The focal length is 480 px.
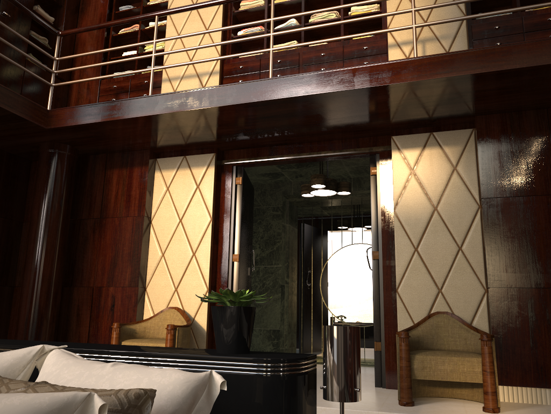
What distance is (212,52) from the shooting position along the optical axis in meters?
4.40

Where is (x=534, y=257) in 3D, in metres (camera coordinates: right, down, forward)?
(1.69, 0.33, 3.11)

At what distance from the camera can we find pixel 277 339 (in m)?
5.25

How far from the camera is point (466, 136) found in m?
3.50

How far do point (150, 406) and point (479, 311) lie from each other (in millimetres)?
2748

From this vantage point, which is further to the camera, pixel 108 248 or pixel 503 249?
pixel 108 248

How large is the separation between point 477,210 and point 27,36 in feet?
13.9

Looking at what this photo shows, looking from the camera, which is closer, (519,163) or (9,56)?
(519,163)

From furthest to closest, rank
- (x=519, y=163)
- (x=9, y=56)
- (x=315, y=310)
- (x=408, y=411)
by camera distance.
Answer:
(x=315, y=310), (x=9, y=56), (x=519, y=163), (x=408, y=411)

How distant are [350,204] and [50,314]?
132 inches

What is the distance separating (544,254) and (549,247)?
52mm

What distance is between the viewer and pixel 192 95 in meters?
3.46

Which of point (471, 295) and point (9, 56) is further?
point (9, 56)

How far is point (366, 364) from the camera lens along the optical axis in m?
5.02

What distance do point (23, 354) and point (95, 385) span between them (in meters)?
0.37

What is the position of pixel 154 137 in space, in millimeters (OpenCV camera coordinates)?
(-1011, -579, 3994)

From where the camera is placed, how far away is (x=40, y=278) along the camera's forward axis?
3922 mm

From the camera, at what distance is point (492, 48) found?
2.84 metres

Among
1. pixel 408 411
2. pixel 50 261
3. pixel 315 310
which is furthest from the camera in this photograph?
pixel 315 310

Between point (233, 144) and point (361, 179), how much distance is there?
1815 mm

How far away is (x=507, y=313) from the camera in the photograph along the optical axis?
309 centimetres

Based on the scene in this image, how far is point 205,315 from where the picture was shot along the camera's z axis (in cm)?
387

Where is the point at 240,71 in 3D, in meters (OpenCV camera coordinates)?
(-0.32, -1.22, 4.33)
